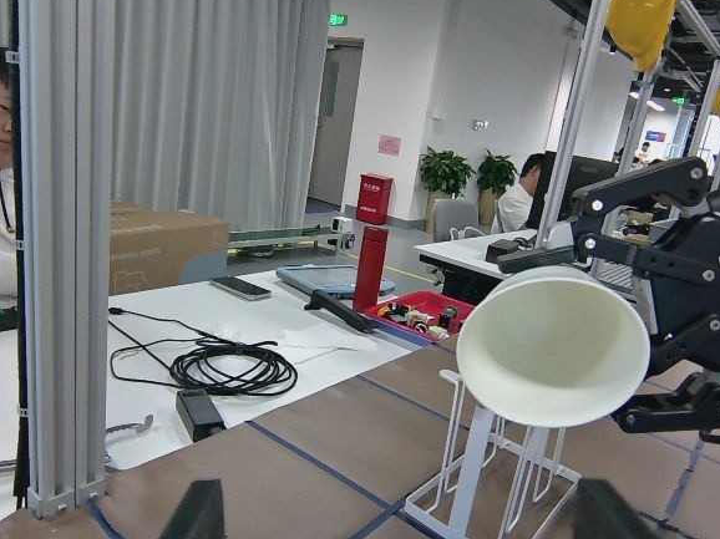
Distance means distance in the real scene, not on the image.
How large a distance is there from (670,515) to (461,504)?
0.315 meters

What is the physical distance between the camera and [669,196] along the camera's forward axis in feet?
0.996

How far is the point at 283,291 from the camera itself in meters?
1.552

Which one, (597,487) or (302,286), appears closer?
(597,487)

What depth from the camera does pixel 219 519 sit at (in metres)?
0.142

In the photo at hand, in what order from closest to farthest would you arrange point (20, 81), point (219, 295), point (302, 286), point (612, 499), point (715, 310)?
point (612, 499), point (715, 310), point (20, 81), point (219, 295), point (302, 286)

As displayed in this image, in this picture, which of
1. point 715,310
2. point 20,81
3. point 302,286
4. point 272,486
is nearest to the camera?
point 715,310

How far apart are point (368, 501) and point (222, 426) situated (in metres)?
0.290

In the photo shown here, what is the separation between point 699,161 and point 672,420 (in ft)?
0.445

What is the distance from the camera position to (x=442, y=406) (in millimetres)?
901

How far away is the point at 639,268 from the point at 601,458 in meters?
0.620

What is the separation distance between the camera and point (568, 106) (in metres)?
1.344

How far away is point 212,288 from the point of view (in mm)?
1488

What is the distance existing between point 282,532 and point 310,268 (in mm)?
1146

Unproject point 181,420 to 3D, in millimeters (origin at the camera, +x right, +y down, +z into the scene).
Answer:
(-275, 232, 885)

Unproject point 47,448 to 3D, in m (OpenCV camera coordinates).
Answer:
(-0.283, 0.163, 0.520)

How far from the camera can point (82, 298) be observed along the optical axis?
50.8 centimetres

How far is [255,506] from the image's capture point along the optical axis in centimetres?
61.5

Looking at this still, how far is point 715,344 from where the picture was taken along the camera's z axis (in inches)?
11.76

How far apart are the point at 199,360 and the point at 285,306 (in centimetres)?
39.0

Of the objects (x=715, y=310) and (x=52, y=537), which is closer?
(x=715, y=310)

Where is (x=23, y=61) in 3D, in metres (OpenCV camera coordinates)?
(-0.251, -0.155, 0.433)

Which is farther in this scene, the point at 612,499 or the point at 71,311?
the point at 71,311
